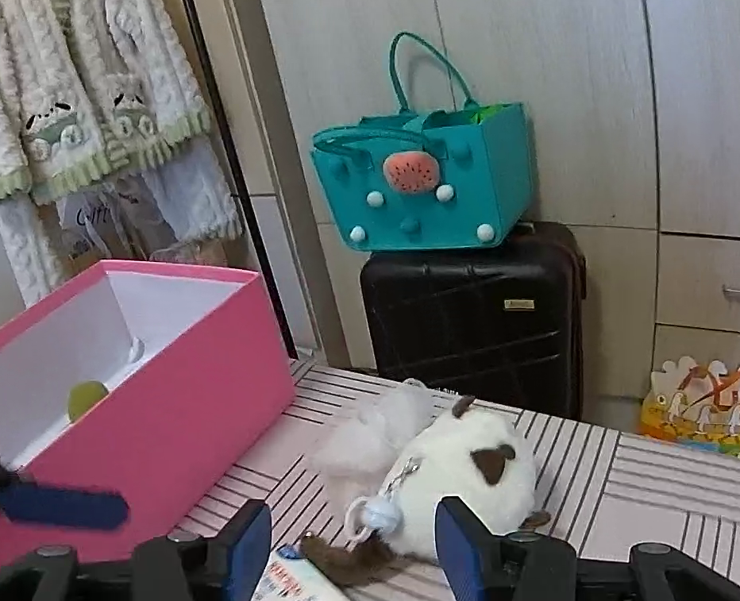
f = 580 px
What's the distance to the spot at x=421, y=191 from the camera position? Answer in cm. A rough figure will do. 90 centimeters
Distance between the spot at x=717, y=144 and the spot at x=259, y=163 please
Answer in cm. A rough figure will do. 102 centimeters
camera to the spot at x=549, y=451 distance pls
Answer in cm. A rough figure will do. 36 centimeters
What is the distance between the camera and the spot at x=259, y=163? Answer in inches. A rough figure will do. 56 inches
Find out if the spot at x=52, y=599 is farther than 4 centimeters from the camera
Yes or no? yes
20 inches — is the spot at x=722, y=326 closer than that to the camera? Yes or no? no
